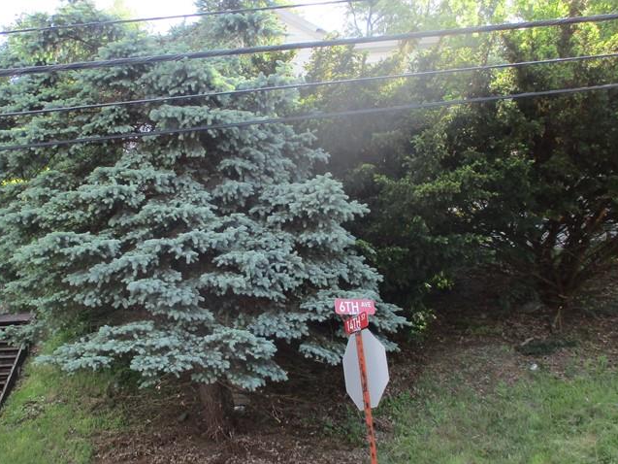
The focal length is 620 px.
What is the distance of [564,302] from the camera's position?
10.2m

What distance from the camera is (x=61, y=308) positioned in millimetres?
7135

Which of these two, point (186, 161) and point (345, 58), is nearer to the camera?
point (186, 161)

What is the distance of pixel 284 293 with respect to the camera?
7437 millimetres

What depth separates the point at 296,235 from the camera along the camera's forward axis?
745cm

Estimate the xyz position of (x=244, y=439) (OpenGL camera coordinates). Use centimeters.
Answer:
(-85, -272, -806)

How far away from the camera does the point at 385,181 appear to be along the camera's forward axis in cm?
861

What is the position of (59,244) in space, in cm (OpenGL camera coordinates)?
(-285, -14, -678)

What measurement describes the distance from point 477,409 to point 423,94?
4.42 meters

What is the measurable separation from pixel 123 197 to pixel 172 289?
1.35m

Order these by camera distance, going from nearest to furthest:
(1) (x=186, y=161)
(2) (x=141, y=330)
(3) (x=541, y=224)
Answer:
(2) (x=141, y=330)
(1) (x=186, y=161)
(3) (x=541, y=224)

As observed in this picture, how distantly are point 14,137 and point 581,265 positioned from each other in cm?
866

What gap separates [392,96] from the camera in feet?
30.4

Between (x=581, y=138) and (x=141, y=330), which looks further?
(x=581, y=138)

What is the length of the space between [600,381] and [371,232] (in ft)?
11.4

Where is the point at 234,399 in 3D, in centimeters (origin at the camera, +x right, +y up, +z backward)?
(-106, -236, -864)

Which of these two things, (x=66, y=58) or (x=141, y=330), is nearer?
(x=141, y=330)

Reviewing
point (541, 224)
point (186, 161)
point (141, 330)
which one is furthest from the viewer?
point (541, 224)

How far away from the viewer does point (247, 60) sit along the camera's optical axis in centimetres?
897

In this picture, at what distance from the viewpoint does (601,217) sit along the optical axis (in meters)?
9.64

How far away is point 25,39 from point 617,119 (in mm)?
7865

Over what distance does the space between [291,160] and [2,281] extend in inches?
170

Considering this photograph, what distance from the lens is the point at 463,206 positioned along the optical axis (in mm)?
8962
